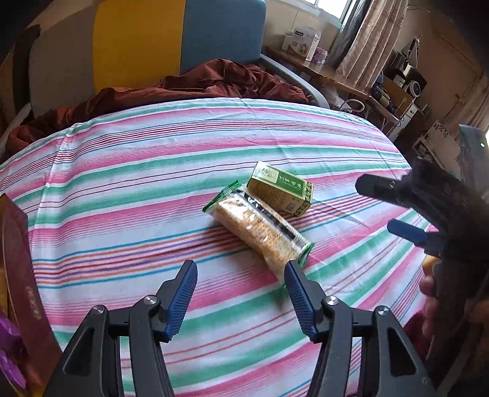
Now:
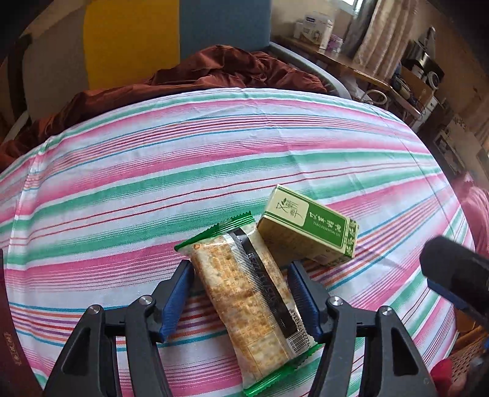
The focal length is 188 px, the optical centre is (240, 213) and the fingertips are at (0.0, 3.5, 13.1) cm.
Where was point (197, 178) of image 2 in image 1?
[218, 157]
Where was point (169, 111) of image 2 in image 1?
[190, 112]
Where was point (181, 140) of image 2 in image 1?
[203, 133]
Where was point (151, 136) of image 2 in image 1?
[179, 129]
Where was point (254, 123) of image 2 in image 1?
[253, 125]
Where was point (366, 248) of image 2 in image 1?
[334, 207]
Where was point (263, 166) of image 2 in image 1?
[261, 153]
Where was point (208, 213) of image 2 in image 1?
[229, 178]
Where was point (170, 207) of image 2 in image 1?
[203, 173]
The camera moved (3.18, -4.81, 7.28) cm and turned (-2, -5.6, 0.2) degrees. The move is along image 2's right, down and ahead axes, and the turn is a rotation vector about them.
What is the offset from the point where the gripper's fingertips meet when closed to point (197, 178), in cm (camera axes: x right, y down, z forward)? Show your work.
In image 1: (218, 157)
Lens distortion: small
Corrected for the turn = (218, 157) rotated by (2, 5.6, -0.2) degrees = (236, 150)
Shift in x = 236 − 197 = 39 px
Pixels from centre = 236 − 240 = -4 px
Depth = (focal length × move right − pixels from centre × move ahead) / shift = (188 × 3.18 − (-4) × 7.28) / 39 = (597.84 − (-29.12)) / 39 = 626.96 / 39 = 16.1 cm
Right of the camera ≈ -3.8 cm
Down from the camera ≈ -3.1 cm
Offset = (right, down, depth) − fingertips = (-3.8, -3.1, 16.1) − (0.0, 3.5, 13.1) = (-3.8, -6.6, 3.0) cm
Between the fingers? no
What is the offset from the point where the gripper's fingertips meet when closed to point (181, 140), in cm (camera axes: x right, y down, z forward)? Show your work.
In image 1: (203, 133)
Lens distortion: small
Corrected for the turn = (203, 133) rotated by (2, 5.6, -0.2) degrees = (221, 126)
Shift in x = 221 − 181 = 40 px
Pixels from centre = 221 − 240 = -19 px
Depth = (focal length × move right − pixels from centre × move ahead) / shift = (188 × 3.18 − (-19) × 7.28) / 40 = (597.84 − (-138.32)) / 40 = 736.16 / 40 = 18.4 cm
Right of the camera ≈ -6.4 cm
Down from the camera ≈ -7.8 cm
Offset = (right, down, depth) − fingertips = (-6.4, -7.8, 18.4) − (0.0, 3.5, 13.1) = (-6.4, -11.3, 5.3) cm
Between the fingers? no
